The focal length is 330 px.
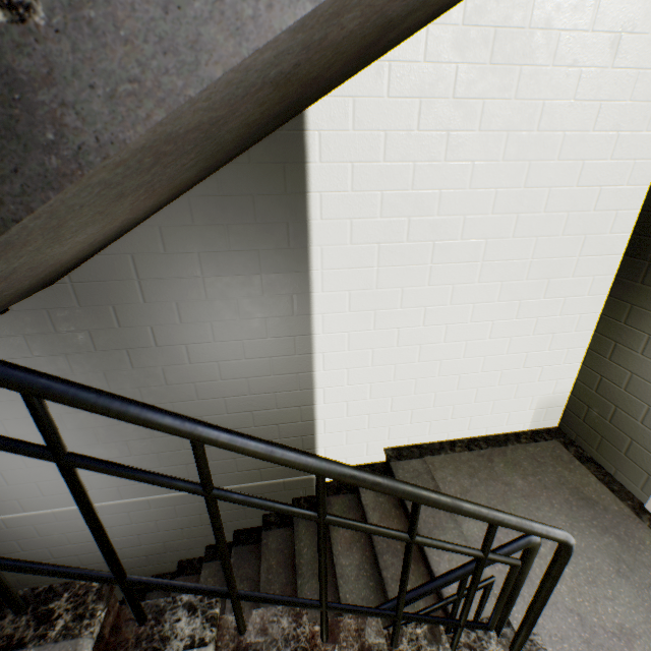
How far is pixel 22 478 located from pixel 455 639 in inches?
129

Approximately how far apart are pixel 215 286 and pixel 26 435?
6.27 ft

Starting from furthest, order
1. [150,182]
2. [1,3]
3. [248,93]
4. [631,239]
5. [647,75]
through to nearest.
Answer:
1. [631,239]
2. [647,75]
3. [150,182]
4. [248,93]
5. [1,3]

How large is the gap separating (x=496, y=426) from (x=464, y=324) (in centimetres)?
128

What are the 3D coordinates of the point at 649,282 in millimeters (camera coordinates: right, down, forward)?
(2383, -318, 2395)

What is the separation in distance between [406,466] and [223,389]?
1730mm

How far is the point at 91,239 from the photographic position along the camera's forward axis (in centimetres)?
131

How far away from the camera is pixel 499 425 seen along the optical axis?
3199mm

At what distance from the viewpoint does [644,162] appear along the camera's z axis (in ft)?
7.46

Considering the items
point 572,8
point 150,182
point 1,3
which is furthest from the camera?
point 572,8

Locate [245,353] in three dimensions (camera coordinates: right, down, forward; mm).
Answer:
(-602, 211, 2455)

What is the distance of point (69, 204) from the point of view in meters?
0.69

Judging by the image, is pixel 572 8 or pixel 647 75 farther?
pixel 647 75

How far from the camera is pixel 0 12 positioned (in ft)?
1.57

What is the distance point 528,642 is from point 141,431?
2.80 m

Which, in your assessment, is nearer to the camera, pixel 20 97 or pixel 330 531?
pixel 20 97

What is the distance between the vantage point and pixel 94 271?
205cm

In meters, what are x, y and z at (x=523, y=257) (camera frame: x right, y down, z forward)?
(1.49, -0.51, 2.45)

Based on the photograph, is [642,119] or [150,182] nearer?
[150,182]

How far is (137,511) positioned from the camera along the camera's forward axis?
298 centimetres

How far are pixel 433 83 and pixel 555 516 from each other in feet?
10.2

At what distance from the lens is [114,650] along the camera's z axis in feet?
3.30

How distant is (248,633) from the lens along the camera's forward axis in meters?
1.18
